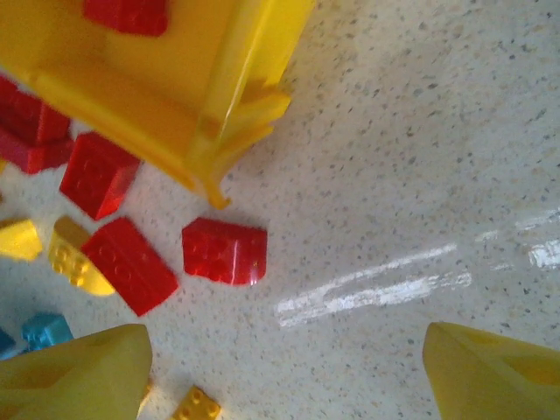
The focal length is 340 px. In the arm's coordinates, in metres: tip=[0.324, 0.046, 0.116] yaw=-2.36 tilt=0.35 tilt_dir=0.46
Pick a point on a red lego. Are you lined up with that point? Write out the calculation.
Red lego: at (224, 252)
Where the gripper would land: (347, 214)
Offset right in the image ≈ -0.066 m
Offset up in the image ≈ -0.024 m
Image right, in the arm's axes = (cos(yaw), sin(yaw)) = (cos(-2.36), sin(-2.36)) = (-0.710, -0.704)
Image up, in the arm's axes = (-sin(yaw), cos(yaw)) = (0.704, -0.710)
Move = offset right × image right + offset up × image up = -0.066 × (-0.710, -0.704) + (-0.024) × (0.704, -0.710) = (0.030, 0.064) m
Goal = tip + move = (0.324, 0.046) + (0.030, 0.064) = (0.354, 0.110) m
Distance to move = √(0.030² + 0.064²) = 0.071 m
Lined up (within 0.02 m)? 0.071 ≥ 0.02, so no
